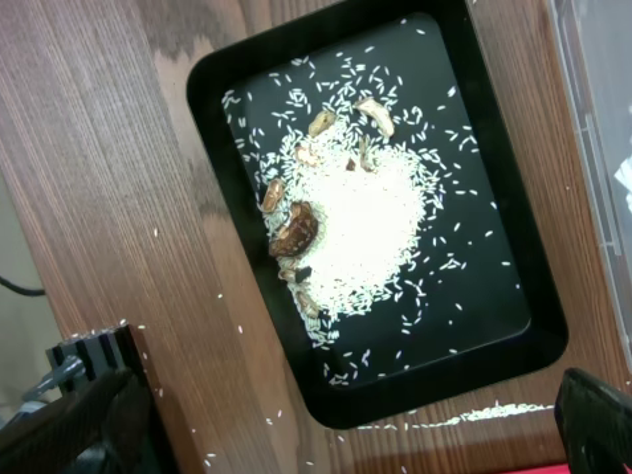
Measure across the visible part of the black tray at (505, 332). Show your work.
Actual span ≈ 19.1 cm
Opposite edges: (245, 247), (514, 162)
Span in the image = √((514 − 245)² + (247 − 162)²) = 282 px
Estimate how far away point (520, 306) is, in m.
0.322
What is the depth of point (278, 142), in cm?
31.5
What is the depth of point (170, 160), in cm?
32.1
